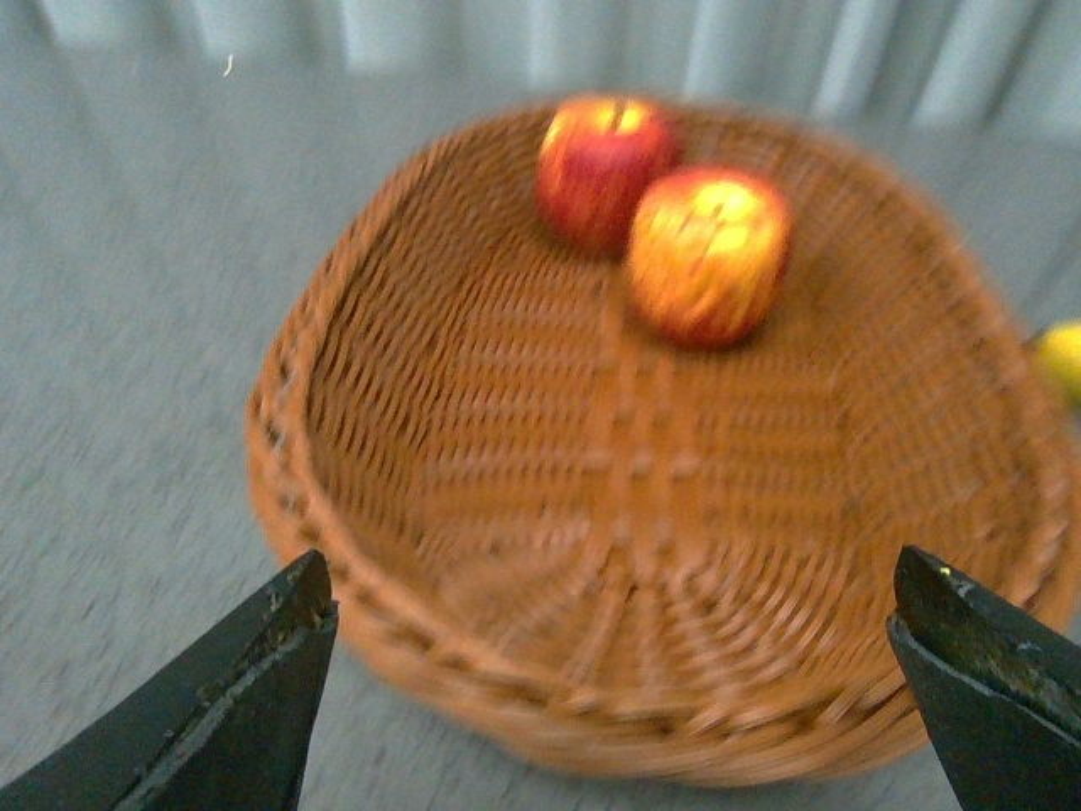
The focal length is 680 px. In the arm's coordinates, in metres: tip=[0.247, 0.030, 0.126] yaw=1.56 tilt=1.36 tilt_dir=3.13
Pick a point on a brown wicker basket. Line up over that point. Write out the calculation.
Brown wicker basket: pixel (613, 544)
Spot straight below the gripper: (577, 709)
Offset right in the picture ≈ 0.020 m
Offset up in the picture ≈ 0.084 m
Picture right, in the arm's axes = (cos(yaw), sin(yaw)) = (cos(1.56), sin(1.56)) = (0.011, 1.000)
Picture up, in the arm's axes = (-sin(yaw), cos(yaw)) = (-1.000, 0.011)
Move = offset right × picture right + offset up × picture up = 0.020 × (0.011, 1.000) + 0.084 × (-1.000, 0.011) = (-0.084, 0.021) m
New position = tip + move = (0.247, 0.030) + (-0.084, 0.021) = (0.163, 0.051) m
Distance to move = √((-0.084)² + 0.021²) = 0.087 m
Lined up already (within 0.02 m)? 0.087 ≥ 0.02, so no
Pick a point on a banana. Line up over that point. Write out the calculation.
Banana: pixel (1056, 347)
Spot straight below the gripper: (577, 709)
Offset right in the picture ≈ 0.220 m
Offset up in the picture ≈ 0.178 m
Picture right, in the arm's axes = (cos(yaw), sin(yaw)) = (cos(1.56), sin(1.56)) = (0.011, 1.000)
Picture up, in the arm's axes = (-sin(yaw), cos(yaw)) = (-1.000, 0.011)
Move = offset right × picture right + offset up × picture up = 0.220 × (0.011, 1.000) + 0.178 × (-1.000, 0.011) = (-0.176, 0.222) m
New position = tip + move = (0.247, 0.030) + (-0.176, 0.222) = (0.071, 0.252) m
Distance to move = √((-0.176)² + 0.222²) = 0.283 m
Lined up already (within 0.02 m)? 0.283 ≥ 0.02, so no
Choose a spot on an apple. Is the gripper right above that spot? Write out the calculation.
Apple: pixel (605, 147)
Spot straight below the gripper: (577, 709)
Offset right in the picture ≈ 0.021 m
Offset up in the picture ≈ 0.249 m
Picture right, in the arm's axes = (cos(yaw), sin(yaw)) = (cos(1.56), sin(1.56)) = (0.011, 1.000)
Picture up, in the arm's axes = (-sin(yaw), cos(yaw)) = (-1.000, 0.011)
Move = offset right × picture right + offset up × picture up = 0.021 × (0.011, 1.000) + 0.249 × (-1.000, 0.011) = (-0.249, 0.024) m
New position = tip + move = (0.247, 0.030) + (-0.249, 0.024) = (-0.002, 0.054) m
Distance to move = √((-0.249)² + 0.024²) = 0.250 m
Lined up (within 0.02 m)? 0.250 ≥ 0.02, so no
